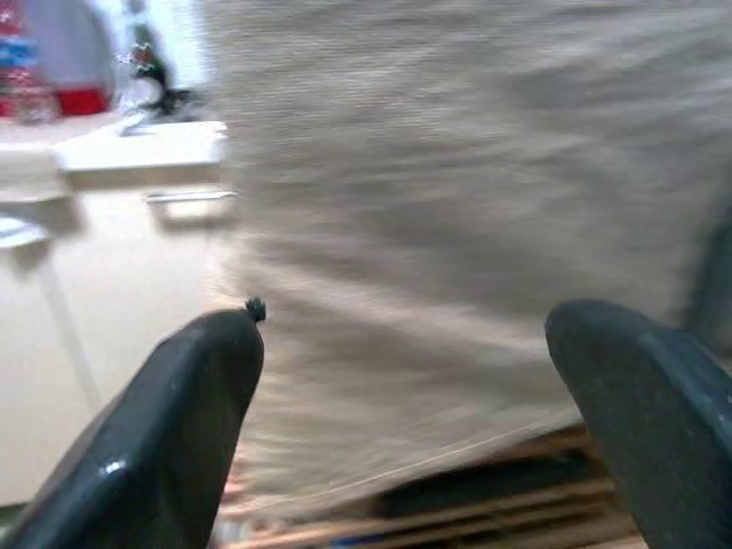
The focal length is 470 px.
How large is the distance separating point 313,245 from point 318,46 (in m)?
0.094

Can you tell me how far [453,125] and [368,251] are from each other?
3.02 inches

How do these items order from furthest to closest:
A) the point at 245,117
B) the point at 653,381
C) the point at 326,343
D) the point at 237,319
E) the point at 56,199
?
1. the point at 56,199
2. the point at 326,343
3. the point at 245,117
4. the point at 237,319
5. the point at 653,381

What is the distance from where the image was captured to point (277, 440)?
283mm

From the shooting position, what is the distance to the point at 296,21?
0.198 meters

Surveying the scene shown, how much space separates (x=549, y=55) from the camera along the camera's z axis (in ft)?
0.747

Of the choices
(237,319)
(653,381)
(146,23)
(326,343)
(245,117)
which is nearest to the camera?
(653,381)

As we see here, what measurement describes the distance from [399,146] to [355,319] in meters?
0.098

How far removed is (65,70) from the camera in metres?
0.912

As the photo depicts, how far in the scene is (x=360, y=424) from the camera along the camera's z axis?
0.295 m

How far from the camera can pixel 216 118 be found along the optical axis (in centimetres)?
21.0

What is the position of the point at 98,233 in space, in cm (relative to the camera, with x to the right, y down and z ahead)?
(-43.0, -6.0, 72.8)

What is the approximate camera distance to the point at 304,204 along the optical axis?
0.757 feet

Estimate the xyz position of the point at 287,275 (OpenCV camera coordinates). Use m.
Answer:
(-0.043, 0.002, 0.245)

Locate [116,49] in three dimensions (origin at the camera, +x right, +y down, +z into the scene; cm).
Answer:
(-52.6, -46.1, 94.9)

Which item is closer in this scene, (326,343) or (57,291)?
(326,343)

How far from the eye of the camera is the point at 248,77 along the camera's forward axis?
0.204 metres

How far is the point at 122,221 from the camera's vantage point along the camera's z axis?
0.727 metres

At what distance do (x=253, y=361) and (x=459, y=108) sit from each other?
0.177 metres

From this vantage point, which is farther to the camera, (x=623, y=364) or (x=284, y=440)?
(x=284, y=440)

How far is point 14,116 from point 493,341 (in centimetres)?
95.7

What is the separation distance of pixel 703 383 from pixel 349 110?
7.38 inches
